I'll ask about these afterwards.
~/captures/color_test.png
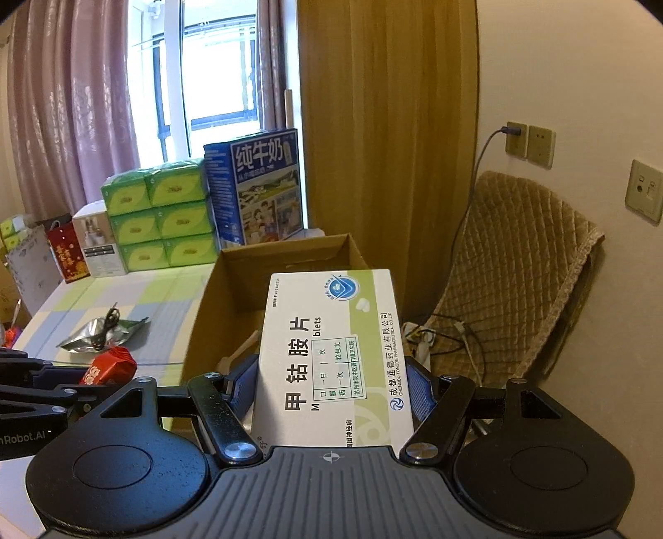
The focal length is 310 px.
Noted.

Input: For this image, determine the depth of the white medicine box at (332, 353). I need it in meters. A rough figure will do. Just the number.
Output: 0.13
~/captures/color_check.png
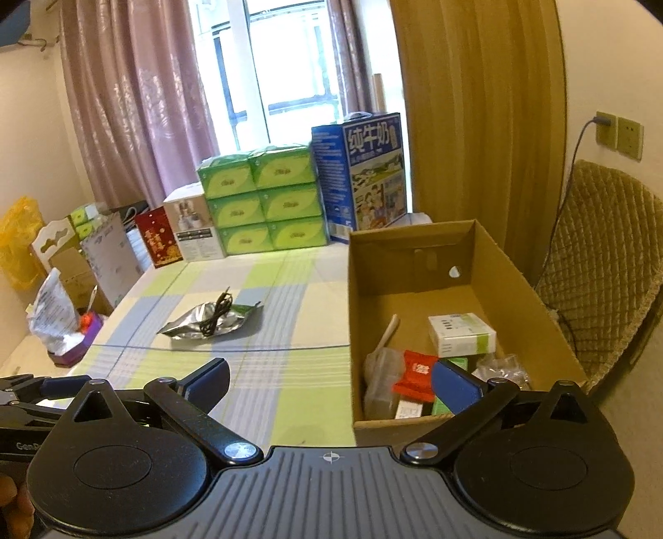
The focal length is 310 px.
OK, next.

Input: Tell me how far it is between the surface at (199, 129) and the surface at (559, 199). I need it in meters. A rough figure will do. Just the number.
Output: 1.67
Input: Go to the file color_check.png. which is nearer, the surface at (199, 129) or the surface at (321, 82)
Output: surface at (199, 129)
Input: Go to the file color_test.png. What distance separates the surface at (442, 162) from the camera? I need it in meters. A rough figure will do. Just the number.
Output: 0.80
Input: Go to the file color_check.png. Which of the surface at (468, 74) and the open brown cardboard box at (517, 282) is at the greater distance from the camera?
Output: surface at (468, 74)
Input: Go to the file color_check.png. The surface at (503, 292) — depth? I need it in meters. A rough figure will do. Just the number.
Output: 0.38
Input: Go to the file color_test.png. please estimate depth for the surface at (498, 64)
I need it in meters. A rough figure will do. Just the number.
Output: 0.57
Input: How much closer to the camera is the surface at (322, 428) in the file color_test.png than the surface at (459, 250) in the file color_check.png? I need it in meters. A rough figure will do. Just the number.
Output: 0.38
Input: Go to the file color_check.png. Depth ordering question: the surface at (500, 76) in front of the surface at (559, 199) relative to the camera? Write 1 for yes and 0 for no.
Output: 1
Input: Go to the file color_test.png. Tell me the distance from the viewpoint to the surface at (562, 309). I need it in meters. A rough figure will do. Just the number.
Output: 0.48
